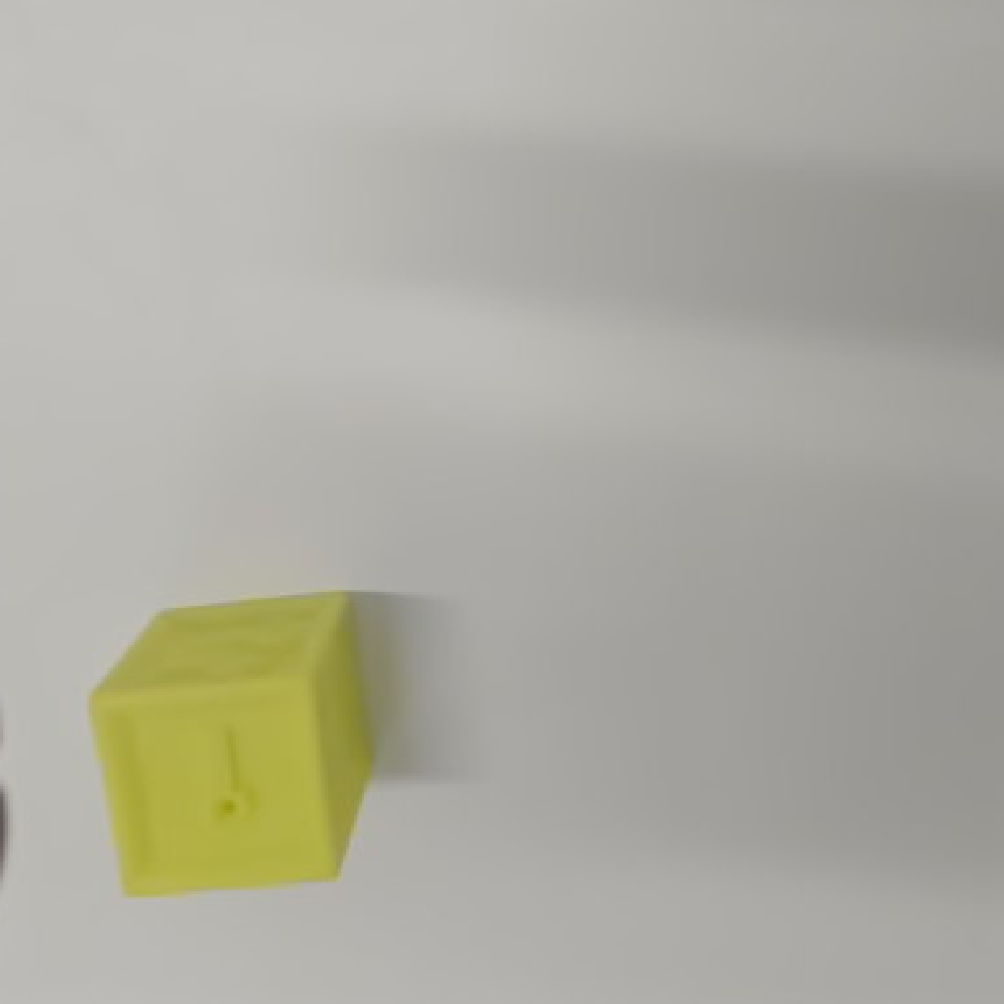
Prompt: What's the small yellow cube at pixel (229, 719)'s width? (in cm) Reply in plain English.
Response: I'd put it at 6.8cm.

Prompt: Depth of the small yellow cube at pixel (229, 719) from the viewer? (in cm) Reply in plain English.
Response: The camera is 32.1cm from the small yellow cube at pixel (229, 719).

